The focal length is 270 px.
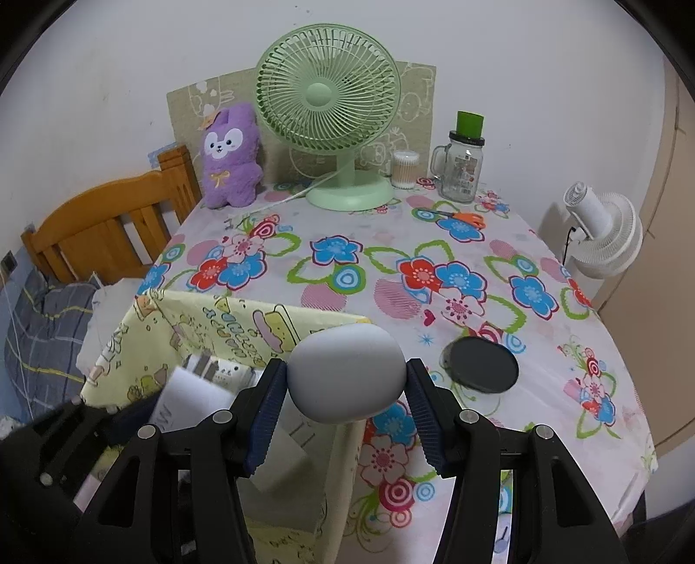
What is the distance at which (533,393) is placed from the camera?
0.207 m

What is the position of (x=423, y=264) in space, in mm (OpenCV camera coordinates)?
(105, -44, 347)

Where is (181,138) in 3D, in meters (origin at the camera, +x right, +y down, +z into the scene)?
(-0.379, -0.368, 0.454)

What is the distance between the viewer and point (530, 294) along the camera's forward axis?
0.990 ft

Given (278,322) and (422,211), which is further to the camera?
(422,211)

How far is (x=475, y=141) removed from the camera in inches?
15.26

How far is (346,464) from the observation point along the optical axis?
0.342 feet

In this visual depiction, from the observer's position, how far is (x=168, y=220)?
1.939 ft

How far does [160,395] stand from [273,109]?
15.03 inches

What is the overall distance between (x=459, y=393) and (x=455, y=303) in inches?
4.41

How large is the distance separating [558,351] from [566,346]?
0.061 ft

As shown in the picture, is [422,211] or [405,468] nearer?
[405,468]

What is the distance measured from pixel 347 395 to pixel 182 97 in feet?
2.177

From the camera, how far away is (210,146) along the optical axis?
42.1 cm

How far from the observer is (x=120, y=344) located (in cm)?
15.4

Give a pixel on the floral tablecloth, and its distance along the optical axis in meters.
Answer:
[542,339], 0.251 meters

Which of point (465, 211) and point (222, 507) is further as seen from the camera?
point (465, 211)

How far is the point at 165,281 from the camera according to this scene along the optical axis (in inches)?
13.41
